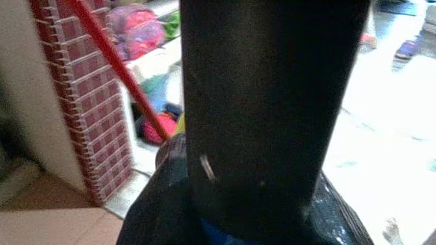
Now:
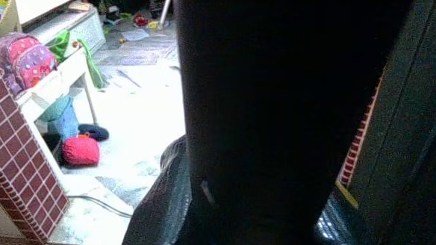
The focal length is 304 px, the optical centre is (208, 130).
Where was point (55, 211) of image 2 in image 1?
[119, 180]
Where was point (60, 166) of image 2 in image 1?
[138, 138]
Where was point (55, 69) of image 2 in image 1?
[160, 47]
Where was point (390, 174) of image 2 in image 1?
out of view
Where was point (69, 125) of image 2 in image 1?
[157, 101]
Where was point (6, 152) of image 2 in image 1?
[94, 115]
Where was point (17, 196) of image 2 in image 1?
[91, 157]
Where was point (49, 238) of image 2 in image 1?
[106, 204]
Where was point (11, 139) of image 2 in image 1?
[101, 105]
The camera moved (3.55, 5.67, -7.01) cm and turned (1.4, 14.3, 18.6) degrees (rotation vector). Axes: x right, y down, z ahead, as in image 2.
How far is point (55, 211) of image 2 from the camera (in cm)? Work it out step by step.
Same point in image 1: (119, 180)
Lens distortion: small
Without the rotation = (119, 180) rotated by (-1.4, -14.3, -18.6) degrees = (54, 235)
Parallax in y = 235 - 211 = 24 px
Pixels from centre = 235 - 130 = 105 px
Depth = (focal length · move down - pixels from centre · move ahead) / parallax = (304 · 5.67 - 105 · (-7.01)) / 24 = (1723.68 - (-736.05)) / 24 = 2459.73 / 24 = 102.5 cm
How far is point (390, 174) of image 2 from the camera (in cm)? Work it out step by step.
Same point in image 1: out of view, so can't triangulate
Depth by eye ≈ 65.4 cm
